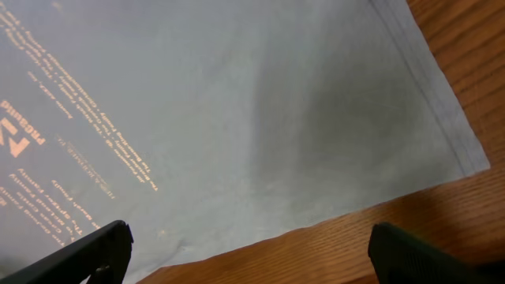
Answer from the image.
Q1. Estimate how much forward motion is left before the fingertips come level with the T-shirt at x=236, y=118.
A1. approx. 0.129 meters

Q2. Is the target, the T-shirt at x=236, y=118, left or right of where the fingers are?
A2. left

